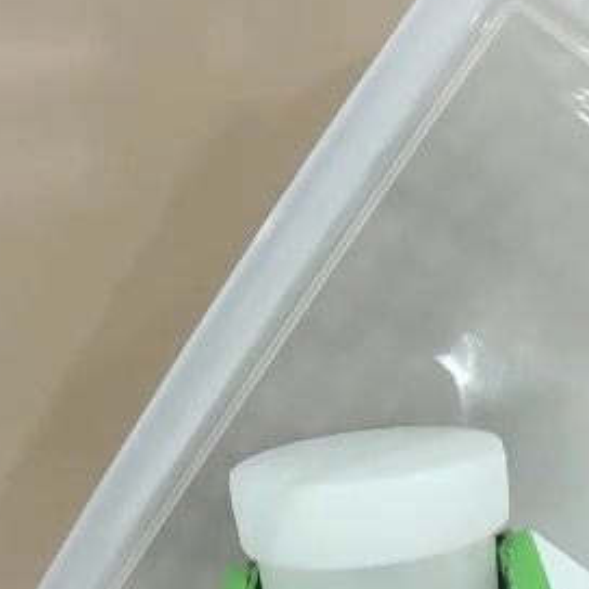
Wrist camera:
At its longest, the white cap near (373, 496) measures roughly 4.6 centimetres.
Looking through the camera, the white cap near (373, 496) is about 12.1 centimetres away.
